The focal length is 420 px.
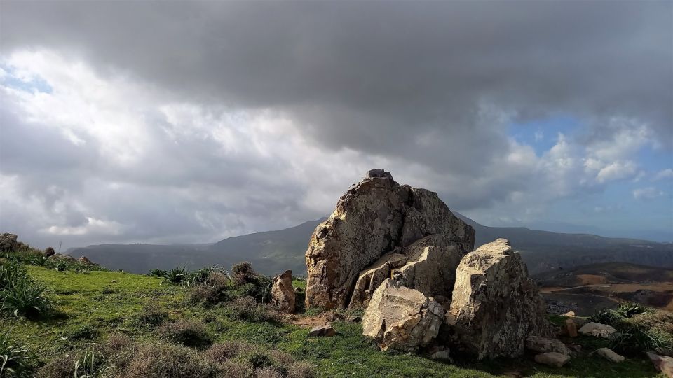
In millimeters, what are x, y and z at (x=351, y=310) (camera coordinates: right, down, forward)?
(749, 6042, 20781)

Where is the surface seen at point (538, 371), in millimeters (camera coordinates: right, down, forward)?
(7709, 6961, 15945)

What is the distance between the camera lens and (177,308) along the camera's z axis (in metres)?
20.9

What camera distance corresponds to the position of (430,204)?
26.5 m

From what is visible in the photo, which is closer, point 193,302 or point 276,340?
point 276,340

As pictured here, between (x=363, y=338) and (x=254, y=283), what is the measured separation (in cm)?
994

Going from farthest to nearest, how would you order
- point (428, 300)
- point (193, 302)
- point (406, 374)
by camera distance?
1. point (193, 302)
2. point (428, 300)
3. point (406, 374)

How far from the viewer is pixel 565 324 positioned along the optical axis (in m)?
21.7

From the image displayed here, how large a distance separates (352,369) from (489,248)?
965 centimetres

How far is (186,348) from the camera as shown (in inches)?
560

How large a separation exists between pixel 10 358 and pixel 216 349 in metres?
6.04

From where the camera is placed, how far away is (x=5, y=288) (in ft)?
59.8

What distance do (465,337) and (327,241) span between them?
900 centimetres

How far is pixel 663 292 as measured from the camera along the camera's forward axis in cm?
5472

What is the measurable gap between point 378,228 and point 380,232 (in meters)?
0.22

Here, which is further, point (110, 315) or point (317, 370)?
point (110, 315)

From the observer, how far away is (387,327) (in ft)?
54.5

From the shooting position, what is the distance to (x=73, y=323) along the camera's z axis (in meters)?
17.0

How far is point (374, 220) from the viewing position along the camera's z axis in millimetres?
24172

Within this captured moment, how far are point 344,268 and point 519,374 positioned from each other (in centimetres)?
978

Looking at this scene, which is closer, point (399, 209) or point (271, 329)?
point (271, 329)

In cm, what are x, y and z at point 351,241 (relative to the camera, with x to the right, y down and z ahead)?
(83, 292, 2308)

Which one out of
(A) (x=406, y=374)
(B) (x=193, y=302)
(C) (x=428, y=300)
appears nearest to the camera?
(A) (x=406, y=374)
